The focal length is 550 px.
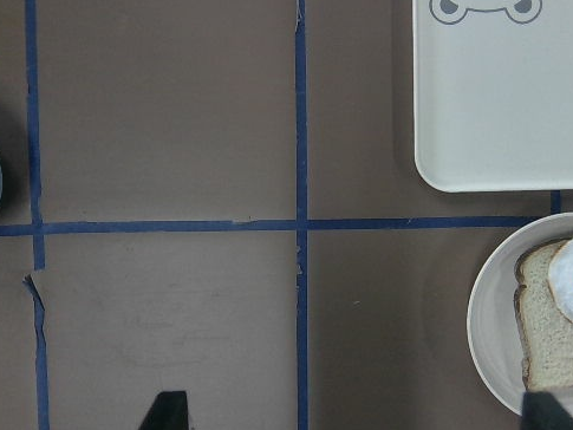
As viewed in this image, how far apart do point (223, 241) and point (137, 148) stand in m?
0.115

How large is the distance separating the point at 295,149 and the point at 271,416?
9.84 inches

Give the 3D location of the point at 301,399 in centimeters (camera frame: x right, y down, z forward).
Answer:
(1.5, 17.3, 51.5)

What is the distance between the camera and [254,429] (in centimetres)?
51.6

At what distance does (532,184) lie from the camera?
0.499 metres

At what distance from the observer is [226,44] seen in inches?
19.51

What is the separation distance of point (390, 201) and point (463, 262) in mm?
91

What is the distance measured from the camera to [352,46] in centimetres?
49.6

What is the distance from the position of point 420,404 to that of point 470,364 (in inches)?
2.42

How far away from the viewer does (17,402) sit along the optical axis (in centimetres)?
51.3

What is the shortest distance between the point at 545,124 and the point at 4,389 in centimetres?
55.5

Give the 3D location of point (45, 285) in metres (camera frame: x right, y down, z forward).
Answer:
(-0.218, 0.064, 0.507)

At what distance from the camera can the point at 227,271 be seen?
19.98 inches

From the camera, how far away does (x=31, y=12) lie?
0.493 meters

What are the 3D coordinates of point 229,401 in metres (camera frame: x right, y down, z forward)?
(-0.053, 0.173, 0.514)

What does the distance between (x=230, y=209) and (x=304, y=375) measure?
169 mm

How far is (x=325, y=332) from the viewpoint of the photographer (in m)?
0.511

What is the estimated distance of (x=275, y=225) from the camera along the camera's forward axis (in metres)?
0.506
